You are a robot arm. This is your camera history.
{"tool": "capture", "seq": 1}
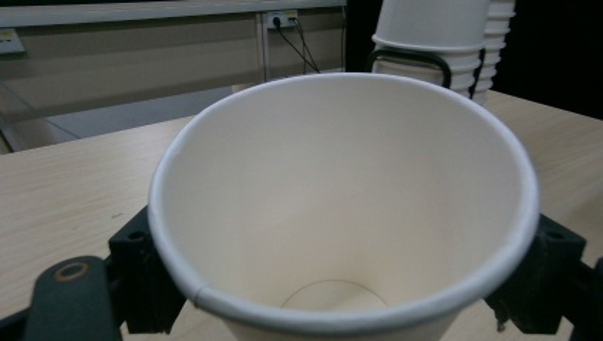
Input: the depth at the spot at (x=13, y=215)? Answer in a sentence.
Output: The distance from the camera to the spot at (x=13, y=215) is 279 mm.
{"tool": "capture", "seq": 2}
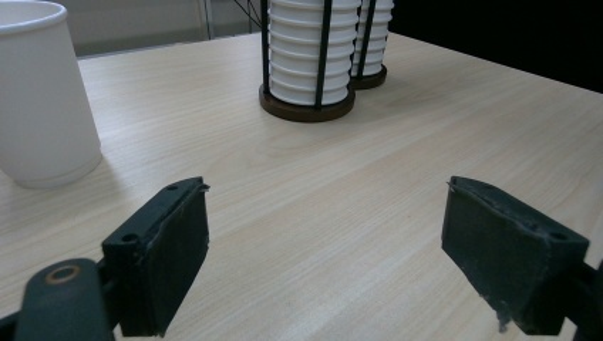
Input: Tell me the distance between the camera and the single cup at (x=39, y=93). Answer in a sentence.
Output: Along the camera's viewing axis, the single cup at (x=39, y=93) is 184 mm out.
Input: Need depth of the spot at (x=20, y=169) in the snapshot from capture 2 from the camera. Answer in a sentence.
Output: The spot at (x=20, y=169) in the snapshot from capture 2 has a depth from the camera of 208 mm.
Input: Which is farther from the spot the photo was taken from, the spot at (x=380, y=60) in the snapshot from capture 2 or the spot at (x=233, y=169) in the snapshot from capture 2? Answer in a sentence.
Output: Comparing how far the spot at (x=380, y=60) in the snapshot from capture 2 and the spot at (x=233, y=169) in the snapshot from capture 2 are from the camera, the farther is the spot at (x=380, y=60) in the snapshot from capture 2.
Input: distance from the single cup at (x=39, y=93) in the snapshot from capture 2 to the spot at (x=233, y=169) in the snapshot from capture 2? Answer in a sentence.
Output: Measured in 3D, the distance from the single cup at (x=39, y=93) in the snapshot from capture 2 to the spot at (x=233, y=169) in the snapshot from capture 2 is 130 mm.
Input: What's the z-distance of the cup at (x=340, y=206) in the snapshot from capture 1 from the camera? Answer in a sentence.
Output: The z-distance from the camera to the cup at (x=340, y=206) in the snapshot from capture 1 is 150 mm.
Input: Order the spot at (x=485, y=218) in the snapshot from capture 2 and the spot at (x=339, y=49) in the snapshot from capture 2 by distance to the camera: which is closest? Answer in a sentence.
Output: Of the spot at (x=485, y=218) in the snapshot from capture 2 and the spot at (x=339, y=49) in the snapshot from capture 2, the shallower in depth is the spot at (x=485, y=218) in the snapshot from capture 2.
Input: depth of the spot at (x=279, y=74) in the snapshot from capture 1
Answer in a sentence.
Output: In camera coordinates, the spot at (x=279, y=74) in the snapshot from capture 1 has a depth of 1796 mm.
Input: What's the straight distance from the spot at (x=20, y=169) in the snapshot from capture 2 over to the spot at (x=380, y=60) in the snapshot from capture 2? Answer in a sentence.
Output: The estimated distance from the spot at (x=380, y=60) in the snapshot from capture 2 to the spot at (x=20, y=169) in the snapshot from capture 2 is 367 mm.
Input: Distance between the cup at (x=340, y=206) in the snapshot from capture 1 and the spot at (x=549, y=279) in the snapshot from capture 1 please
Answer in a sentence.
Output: Measured in 3D, the distance from the cup at (x=340, y=206) in the snapshot from capture 1 to the spot at (x=549, y=279) in the snapshot from capture 1 is 91 mm.
